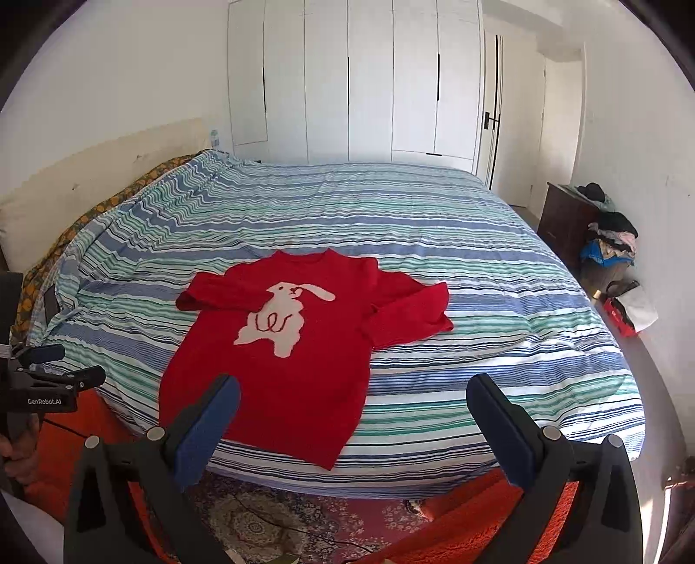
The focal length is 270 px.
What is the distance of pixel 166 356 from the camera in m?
0.398

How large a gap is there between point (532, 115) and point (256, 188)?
2.907 metres

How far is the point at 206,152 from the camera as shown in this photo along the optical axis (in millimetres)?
1251

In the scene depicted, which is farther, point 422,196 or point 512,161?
point 512,161

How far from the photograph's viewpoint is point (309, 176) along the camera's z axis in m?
1.340

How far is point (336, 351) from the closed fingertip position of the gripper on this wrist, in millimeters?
290

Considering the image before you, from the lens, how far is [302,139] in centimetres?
212.6

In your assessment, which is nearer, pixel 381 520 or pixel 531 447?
pixel 531 447

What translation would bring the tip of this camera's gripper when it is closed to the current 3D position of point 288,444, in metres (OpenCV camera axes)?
(-0.080, 0.147, 0.162)

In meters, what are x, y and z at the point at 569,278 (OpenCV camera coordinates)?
(0.619, -0.056, 0.575)

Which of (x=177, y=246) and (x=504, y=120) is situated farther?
(x=504, y=120)

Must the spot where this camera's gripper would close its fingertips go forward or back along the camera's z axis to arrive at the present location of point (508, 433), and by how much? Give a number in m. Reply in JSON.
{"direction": "back", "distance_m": 0.055}

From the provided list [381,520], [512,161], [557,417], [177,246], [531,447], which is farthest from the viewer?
[512,161]

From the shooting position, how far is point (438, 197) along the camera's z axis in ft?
3.362

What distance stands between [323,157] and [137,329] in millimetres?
2257

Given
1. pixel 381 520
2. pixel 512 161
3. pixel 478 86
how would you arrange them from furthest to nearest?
1. pixel 512 161
2. pixel 478 86
3. pixel 381 520

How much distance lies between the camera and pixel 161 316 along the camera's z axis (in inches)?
19.29

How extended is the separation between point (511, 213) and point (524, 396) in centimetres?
93.3

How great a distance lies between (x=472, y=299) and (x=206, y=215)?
1.000 m

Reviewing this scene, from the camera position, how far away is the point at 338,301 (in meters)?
0.521

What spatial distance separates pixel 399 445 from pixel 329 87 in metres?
2.531

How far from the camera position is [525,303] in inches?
20.01

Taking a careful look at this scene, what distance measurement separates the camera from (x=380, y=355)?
1.352ft

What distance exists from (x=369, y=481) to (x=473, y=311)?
1.193 ft

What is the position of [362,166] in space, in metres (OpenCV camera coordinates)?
(0.062, -0.788, 1.469)

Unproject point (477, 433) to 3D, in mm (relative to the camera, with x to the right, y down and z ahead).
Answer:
(160, 173, 283)

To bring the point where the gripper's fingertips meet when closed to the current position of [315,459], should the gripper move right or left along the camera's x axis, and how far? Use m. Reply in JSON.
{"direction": "left", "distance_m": 0.045}
